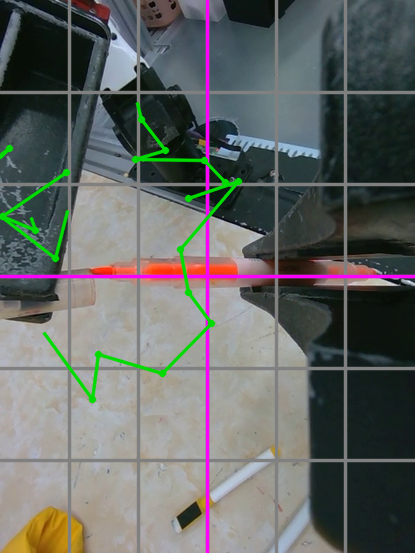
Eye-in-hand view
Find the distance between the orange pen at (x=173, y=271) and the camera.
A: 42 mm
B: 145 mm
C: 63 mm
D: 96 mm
D
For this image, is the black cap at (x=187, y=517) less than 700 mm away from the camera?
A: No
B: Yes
B
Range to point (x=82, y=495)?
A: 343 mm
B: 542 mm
A
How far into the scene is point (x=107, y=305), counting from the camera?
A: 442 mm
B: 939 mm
A
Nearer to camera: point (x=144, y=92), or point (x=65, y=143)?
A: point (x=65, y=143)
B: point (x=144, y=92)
A
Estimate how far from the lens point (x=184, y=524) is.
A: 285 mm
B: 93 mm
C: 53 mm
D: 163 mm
A
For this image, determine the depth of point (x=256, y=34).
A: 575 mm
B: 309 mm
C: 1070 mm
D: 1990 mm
A
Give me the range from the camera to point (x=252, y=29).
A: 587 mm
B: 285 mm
A
